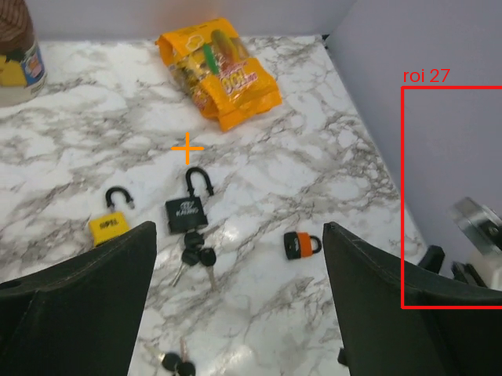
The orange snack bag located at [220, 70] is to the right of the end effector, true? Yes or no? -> no
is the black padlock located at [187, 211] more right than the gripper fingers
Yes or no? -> no
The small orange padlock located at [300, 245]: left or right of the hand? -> right
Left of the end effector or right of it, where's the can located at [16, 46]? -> left
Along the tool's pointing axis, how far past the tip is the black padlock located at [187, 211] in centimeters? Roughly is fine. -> 18
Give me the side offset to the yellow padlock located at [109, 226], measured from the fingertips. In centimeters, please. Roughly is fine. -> 18 left
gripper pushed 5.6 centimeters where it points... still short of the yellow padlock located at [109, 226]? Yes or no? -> yes
